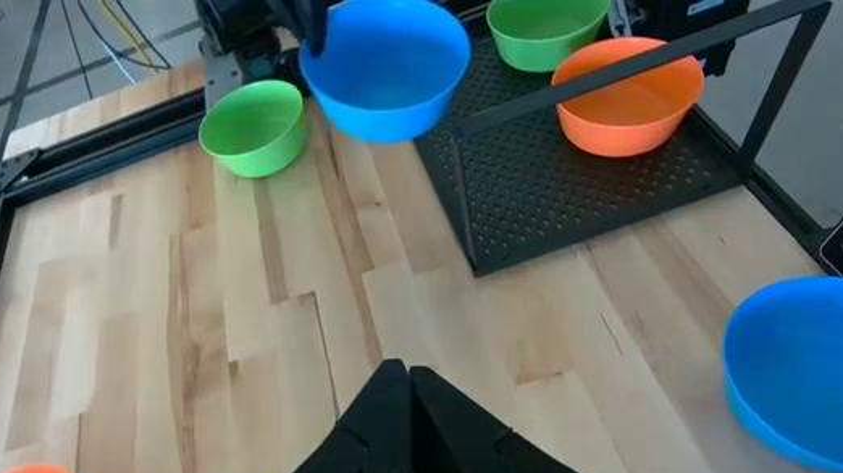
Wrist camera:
Guess how far the blue bowl at pixel (801,336) is from the lens. [cm]
33.9 cm
What side-to-side motion aligns the claw with the blue bowl at pixel (801,336) in cm?
right 27.5 cm
Along the approach axis, how far is the perforated black tray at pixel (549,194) ahead of the jaws in cm?
36.6 cm
